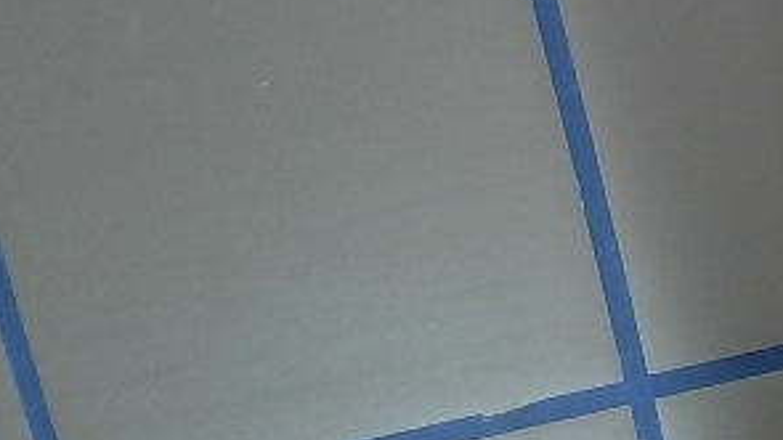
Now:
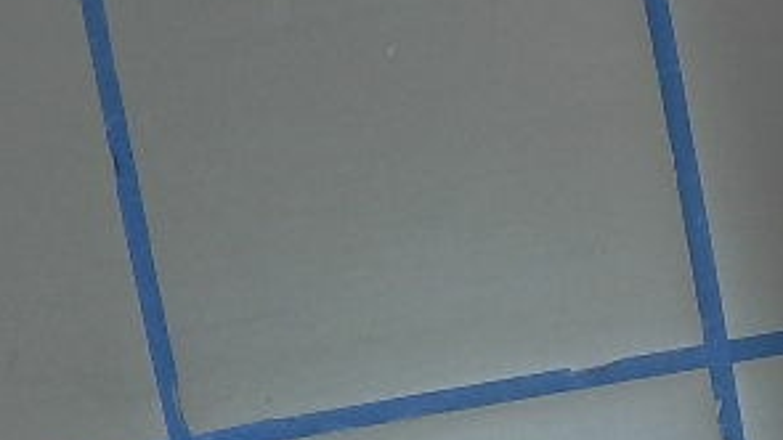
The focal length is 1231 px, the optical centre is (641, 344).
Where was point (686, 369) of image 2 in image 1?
[606, 408]
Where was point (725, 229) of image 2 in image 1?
[638, 258]
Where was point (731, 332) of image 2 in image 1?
[651, 367]
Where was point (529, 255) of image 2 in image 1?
[430, 297]
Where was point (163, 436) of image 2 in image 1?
out of view
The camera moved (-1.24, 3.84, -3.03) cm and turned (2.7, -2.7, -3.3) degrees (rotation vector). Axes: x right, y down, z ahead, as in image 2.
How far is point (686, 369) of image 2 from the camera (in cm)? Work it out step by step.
In image 1: (606, 408)
Lens distortion: small
With the camera's turn undone = (606, 408) rotated by (-2.7, 2.7, 3.3) degrees = (659, 466)
Parallax in y = 466 - 369 = 97 px
Pixels from centre = 466 - 344 = 122 px
Depth = (focal length · move down - pixels from centre · move ahead) / parallax = (1231 · 3.84 - 122 · (-3.03)) / 97 = (4727.04 - (-369.66)) / 97 = 5096.7 / 97 = 52.5 cm
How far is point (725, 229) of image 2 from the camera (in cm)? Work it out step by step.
In image 1: (638, 258)
Lens distortion: small
With the camera's turn undone = (638, 258) rotated by (-2.7, 2.7, 3.3) degrees = (699, 318)
Parallax in y = 318 - 229 = 89 px
Pixels from centre = 318 - 344 = -26 px
Depth = (focal length · move down - pixels from centre · move ahead) / parallax = (1231 · 3.84 - (-26) · (-3.03)) / 89 = (4727.04 - 78.78) / 89 = 4648.26 / 89 = 52.2 cm
